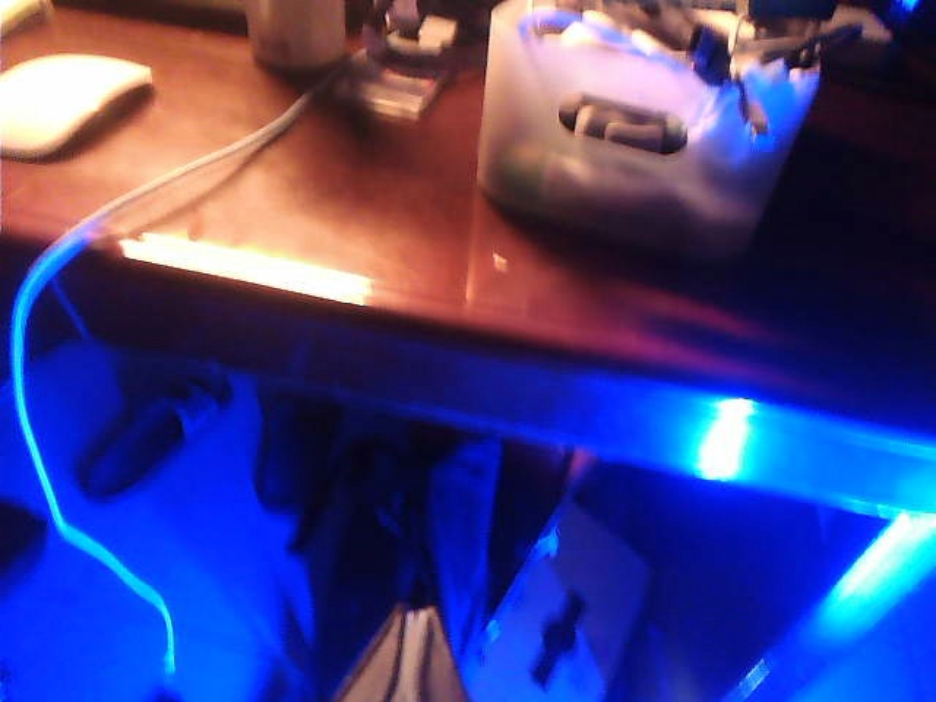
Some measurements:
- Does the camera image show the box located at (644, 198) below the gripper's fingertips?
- no
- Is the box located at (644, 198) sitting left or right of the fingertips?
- right
